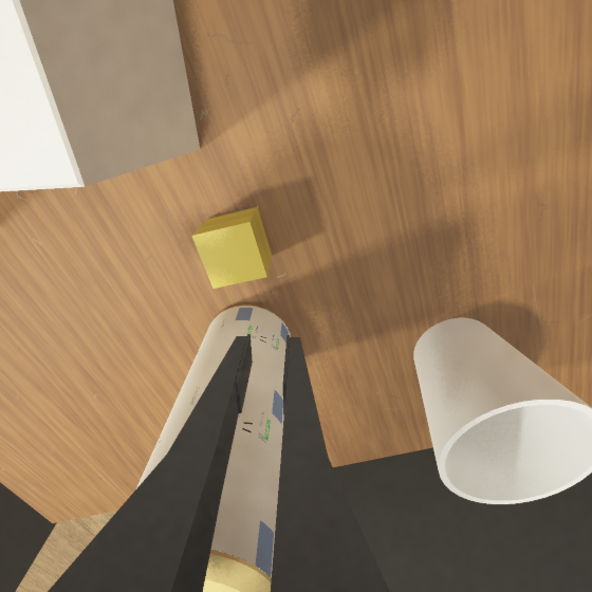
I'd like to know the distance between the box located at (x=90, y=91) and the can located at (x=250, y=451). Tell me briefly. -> My estimate is 0.115 m.
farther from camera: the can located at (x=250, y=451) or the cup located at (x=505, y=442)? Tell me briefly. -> The cup.
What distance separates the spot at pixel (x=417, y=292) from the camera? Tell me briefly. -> The spot at pixel (x=417, y=292) sits about 0.194 m away.
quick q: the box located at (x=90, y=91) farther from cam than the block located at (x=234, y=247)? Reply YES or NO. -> NO
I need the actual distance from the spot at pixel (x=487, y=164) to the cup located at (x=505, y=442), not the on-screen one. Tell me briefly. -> About 0.148 m, straight-line.
